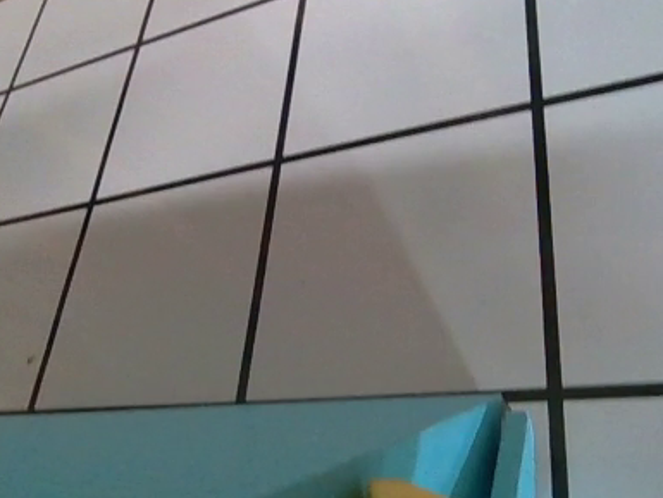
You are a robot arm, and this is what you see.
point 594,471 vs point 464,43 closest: Point 594,471
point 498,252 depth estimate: 21.0 cm
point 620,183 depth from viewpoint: 20.4 cm
